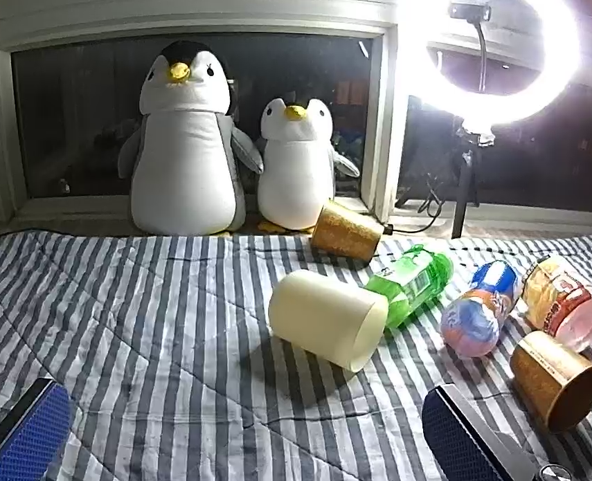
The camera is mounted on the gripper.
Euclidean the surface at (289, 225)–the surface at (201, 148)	18.6 centimetres
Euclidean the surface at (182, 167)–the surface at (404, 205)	41.2 centimetres
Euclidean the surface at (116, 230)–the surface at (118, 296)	20.8 centimetres
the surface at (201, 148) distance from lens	58.7 centimetres
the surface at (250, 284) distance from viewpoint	51.7 centimetres
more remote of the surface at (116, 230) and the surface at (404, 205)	The surface at (404, 205)
